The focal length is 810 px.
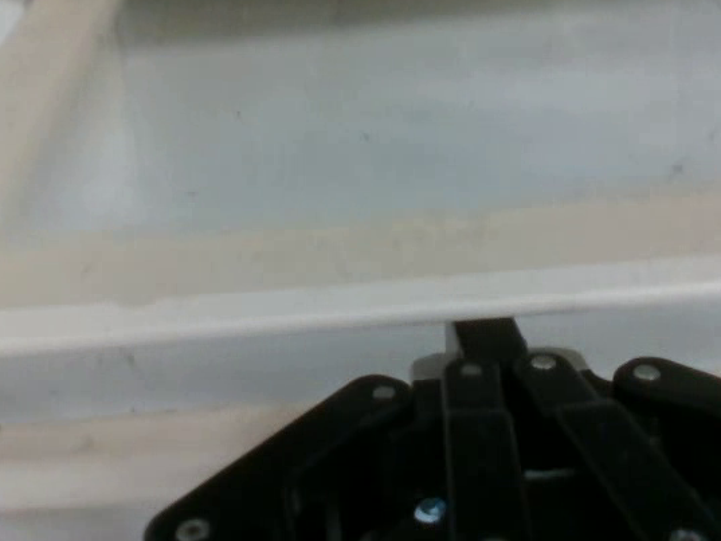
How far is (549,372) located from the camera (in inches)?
5.70

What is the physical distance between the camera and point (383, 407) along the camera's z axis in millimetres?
137

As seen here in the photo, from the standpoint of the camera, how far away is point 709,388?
0.141 meters

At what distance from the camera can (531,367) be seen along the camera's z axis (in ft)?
0.483
